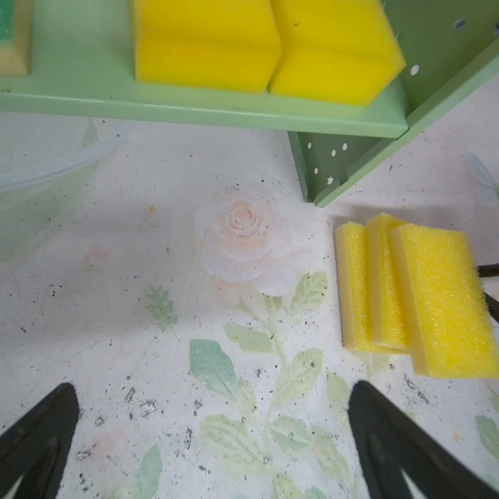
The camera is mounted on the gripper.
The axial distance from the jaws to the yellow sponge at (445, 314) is 11.2 cm.
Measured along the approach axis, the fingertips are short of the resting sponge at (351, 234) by 19.2 cm.
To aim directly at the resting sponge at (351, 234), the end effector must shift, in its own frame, down.
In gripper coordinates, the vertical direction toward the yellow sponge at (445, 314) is down.
